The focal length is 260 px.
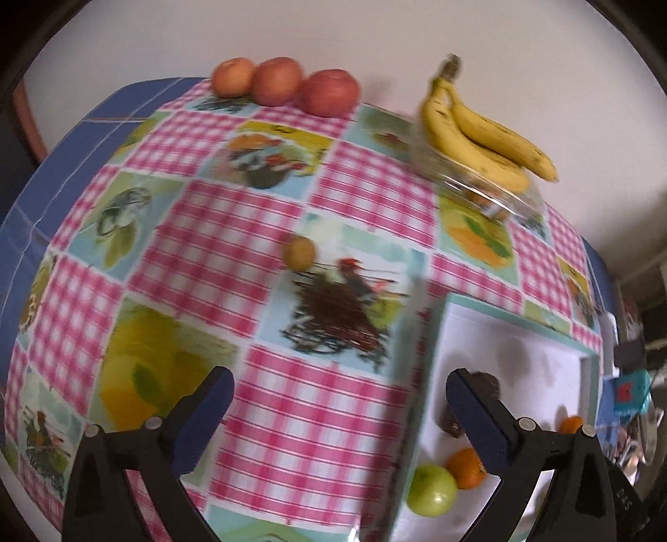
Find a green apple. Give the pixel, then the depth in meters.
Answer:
(432, 492), 0.119 meters

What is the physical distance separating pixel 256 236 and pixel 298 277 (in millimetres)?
50

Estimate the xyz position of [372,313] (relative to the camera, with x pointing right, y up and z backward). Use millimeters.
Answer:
(27, -16, -197)

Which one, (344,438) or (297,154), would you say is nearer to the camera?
(344,438)

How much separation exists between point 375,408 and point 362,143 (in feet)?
0.94

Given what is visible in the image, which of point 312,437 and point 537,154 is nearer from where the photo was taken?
point 312,437

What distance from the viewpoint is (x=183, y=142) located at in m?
0.22

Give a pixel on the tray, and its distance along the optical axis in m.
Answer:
(542, 346), 0.216 m

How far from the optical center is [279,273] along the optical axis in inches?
7.60

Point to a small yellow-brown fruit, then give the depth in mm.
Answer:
(299,252), 180 mm

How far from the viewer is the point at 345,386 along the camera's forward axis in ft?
0.57

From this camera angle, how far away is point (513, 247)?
0.26 meters

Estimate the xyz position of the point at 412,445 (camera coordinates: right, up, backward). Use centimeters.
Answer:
(5.0, -10.2, -14.6)

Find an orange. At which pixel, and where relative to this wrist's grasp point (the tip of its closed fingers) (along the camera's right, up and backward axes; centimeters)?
[466, 467], offset (9.3, -9.1, -0.6)

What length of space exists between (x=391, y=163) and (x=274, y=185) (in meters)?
0.14

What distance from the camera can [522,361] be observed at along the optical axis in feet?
0.67

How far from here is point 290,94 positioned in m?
0.26

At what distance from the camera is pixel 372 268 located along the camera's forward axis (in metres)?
0.21

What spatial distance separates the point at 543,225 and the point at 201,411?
47.9 cm

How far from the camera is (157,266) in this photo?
0.17 m

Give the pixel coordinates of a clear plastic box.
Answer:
(488, 196)

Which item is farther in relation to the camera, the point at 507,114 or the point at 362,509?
the point at 507,114
